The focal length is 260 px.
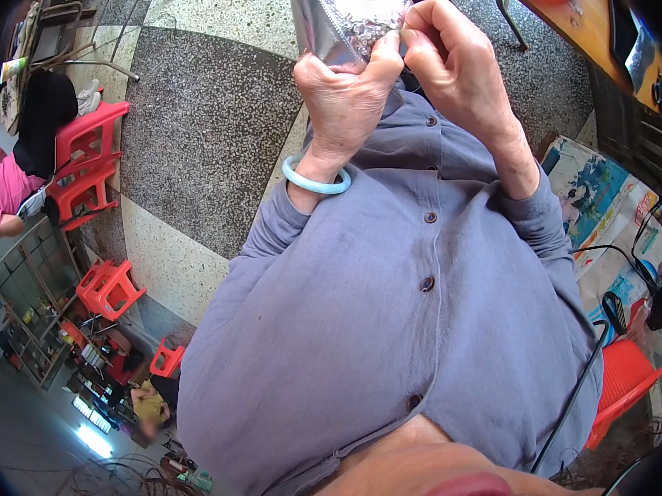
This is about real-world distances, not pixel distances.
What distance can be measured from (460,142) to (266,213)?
24.0 centimetres

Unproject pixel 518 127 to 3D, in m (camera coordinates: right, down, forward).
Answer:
(0.155, -0.098, 0.148)

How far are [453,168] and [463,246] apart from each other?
117mm

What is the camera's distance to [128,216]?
137.2 centimetres

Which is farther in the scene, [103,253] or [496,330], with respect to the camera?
[103,253]

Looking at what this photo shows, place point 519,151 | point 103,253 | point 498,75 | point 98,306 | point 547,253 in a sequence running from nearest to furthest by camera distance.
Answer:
1. point 498,75
2. point 519,151
3. point 547,253
4. point 98,306
5. point 103,253

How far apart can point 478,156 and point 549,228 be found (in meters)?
0.116

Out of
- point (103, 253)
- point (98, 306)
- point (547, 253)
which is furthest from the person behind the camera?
point (103, 253)

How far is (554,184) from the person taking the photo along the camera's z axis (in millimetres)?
587

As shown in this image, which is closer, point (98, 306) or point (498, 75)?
point (498, 75)

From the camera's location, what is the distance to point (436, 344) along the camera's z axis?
13.5cm

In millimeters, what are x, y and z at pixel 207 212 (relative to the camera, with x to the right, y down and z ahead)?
(-647, -186, 1217)

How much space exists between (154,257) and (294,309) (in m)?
1.880

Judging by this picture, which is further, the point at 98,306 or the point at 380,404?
the point at 98,306

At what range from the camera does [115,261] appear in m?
1.720

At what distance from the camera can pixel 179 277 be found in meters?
1.608

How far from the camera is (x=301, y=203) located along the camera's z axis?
0.245 meters

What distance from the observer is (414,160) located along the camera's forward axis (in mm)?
254

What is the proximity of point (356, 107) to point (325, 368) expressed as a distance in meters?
0.175

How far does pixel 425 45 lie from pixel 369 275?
177 millimetres

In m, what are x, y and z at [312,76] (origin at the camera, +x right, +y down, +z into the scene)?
(-0.011, -0.113, 0.140)

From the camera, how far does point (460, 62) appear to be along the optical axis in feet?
0.367

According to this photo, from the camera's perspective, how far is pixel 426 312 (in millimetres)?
157
